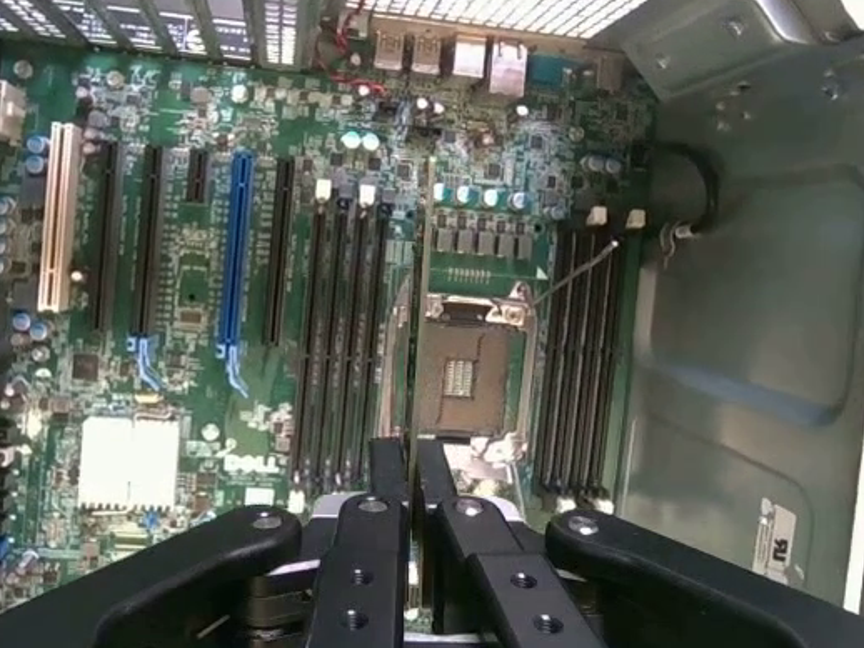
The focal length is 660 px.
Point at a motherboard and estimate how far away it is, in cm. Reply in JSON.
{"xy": [256, 272], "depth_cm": 31.7}
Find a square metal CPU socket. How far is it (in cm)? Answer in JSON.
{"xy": [462, 363], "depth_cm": 33.1}
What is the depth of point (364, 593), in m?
0.082
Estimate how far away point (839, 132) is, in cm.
21.9
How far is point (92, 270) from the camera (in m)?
0.301
